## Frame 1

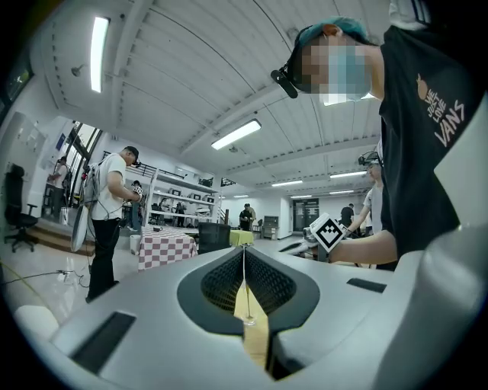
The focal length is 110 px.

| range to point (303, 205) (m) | 5.68 |
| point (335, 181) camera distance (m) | 4.51 |
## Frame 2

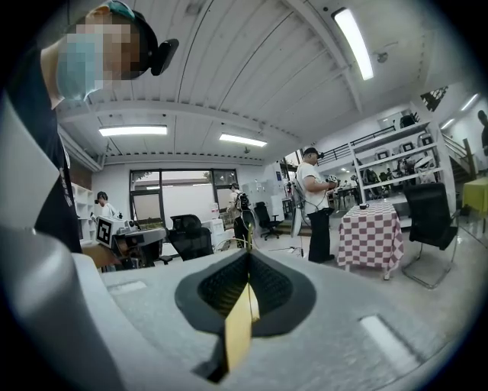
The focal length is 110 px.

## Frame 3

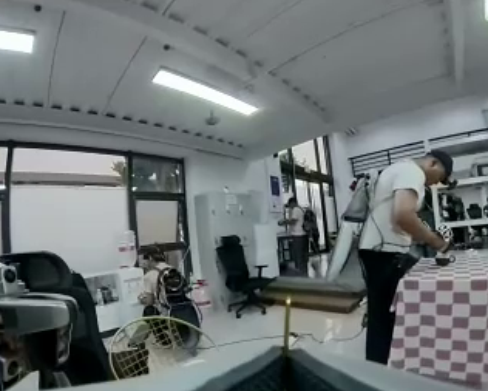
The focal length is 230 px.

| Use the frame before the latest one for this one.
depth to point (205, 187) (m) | 4.02 |
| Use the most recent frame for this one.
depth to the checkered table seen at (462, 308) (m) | 0.77 |
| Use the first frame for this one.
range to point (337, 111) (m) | 1.52 |
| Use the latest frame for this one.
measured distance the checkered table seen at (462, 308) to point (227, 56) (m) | 2.75 |
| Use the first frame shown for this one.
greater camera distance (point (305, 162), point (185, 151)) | point (305, 162) |
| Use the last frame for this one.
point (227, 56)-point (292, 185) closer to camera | point (227, 56) |
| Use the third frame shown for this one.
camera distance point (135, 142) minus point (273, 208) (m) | -1.69 |
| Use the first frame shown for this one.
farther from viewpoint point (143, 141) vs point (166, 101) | point (143, 141) |
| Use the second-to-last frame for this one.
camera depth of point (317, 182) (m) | 1.30 |
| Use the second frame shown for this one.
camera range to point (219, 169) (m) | 4.40 |
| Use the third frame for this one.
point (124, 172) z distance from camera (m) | 3.74 |
